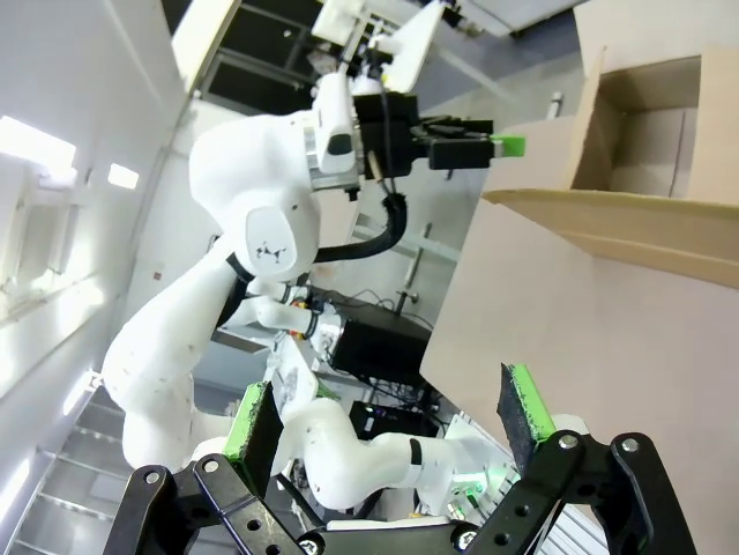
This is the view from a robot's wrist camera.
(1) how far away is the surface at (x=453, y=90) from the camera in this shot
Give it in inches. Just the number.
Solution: 125
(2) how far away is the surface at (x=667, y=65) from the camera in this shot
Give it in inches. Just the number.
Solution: 15
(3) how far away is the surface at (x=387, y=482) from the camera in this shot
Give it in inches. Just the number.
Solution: 28
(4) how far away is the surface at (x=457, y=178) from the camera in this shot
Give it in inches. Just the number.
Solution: 108
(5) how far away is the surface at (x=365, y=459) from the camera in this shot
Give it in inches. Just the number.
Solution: 27
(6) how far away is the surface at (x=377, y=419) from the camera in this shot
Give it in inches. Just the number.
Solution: 80
